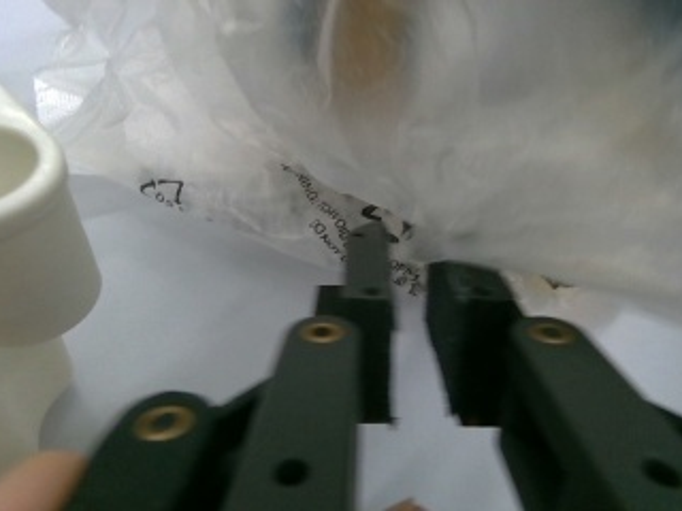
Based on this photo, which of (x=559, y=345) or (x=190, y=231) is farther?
(x=190, y=231)

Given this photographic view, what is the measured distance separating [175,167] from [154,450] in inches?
4.06

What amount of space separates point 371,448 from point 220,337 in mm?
52

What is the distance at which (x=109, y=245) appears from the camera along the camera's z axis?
149 mm

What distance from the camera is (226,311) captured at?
138 millimetres

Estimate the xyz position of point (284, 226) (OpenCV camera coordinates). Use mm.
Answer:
(-15, -8, 129)

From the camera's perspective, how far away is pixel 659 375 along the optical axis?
0.144 m

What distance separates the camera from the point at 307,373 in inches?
2.50

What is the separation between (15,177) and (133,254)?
0.301 feet

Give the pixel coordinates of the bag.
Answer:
[548,160]

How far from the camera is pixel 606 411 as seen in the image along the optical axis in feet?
0.177

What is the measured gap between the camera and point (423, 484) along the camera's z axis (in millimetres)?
113

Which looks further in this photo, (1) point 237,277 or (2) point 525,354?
(1) point 237,277

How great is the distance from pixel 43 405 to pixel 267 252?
74 mm

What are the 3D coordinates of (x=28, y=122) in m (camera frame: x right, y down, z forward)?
(-0.039, -0.017, 0.059)

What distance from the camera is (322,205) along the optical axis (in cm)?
12.3

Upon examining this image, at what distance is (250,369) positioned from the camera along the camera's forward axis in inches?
5.02

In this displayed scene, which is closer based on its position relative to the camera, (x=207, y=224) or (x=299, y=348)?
(x=299, y=348)
